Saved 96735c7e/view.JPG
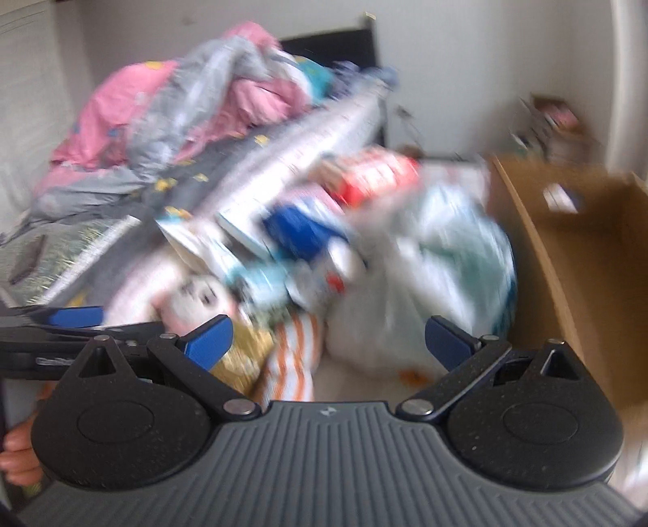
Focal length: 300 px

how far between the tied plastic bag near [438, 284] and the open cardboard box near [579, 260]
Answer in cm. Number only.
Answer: 30.9
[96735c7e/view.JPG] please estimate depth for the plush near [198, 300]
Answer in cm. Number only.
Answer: 29.2
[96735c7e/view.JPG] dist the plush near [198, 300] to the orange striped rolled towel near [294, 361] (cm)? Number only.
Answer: 11.9
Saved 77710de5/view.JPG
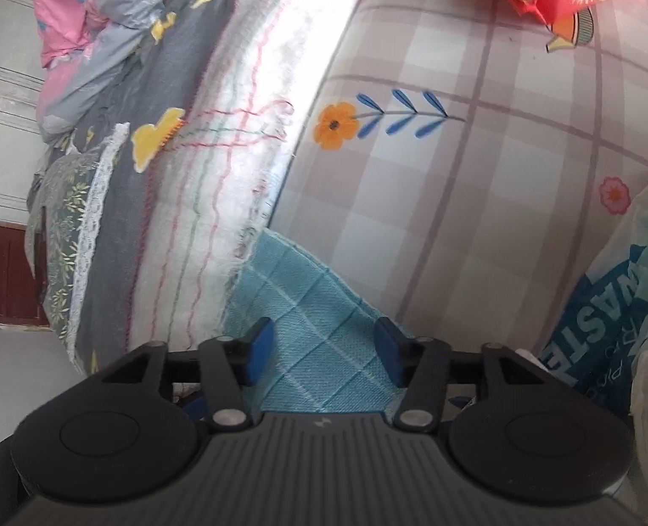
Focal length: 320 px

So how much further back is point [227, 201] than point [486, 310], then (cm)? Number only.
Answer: 3.0
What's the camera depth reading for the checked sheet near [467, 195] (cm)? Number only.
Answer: 15.9
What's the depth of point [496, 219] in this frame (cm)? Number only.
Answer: 15.1
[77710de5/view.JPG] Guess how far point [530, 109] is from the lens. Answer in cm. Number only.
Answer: 14.0
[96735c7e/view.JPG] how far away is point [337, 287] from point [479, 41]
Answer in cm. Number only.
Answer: 190.3
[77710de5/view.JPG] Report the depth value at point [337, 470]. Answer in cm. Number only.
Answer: 4.6
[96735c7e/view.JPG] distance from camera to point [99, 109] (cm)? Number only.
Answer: 83.2
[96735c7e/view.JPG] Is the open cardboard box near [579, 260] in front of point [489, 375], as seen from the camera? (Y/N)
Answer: N
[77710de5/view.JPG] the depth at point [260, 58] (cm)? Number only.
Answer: 16.4
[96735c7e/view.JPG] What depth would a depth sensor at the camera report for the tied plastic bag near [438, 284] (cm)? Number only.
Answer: 23.2
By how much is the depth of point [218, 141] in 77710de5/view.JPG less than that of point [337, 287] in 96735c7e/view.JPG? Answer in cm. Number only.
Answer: 12.9
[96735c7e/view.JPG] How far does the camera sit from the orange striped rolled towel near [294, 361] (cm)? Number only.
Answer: 26.0
